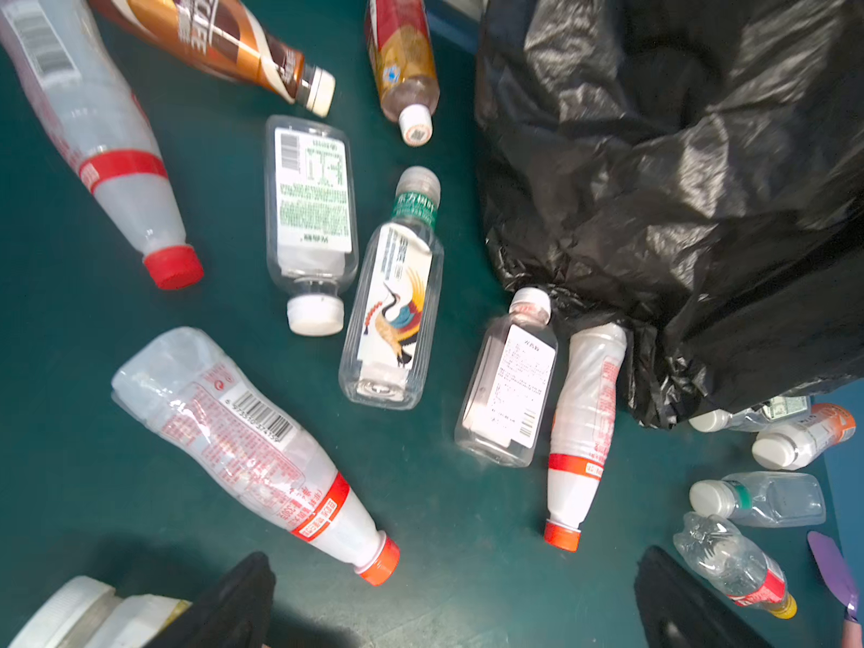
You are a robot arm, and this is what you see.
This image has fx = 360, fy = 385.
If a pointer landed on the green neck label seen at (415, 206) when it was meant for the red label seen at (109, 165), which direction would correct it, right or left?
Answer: left
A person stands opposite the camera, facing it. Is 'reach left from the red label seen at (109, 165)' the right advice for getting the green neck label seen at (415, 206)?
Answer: yes
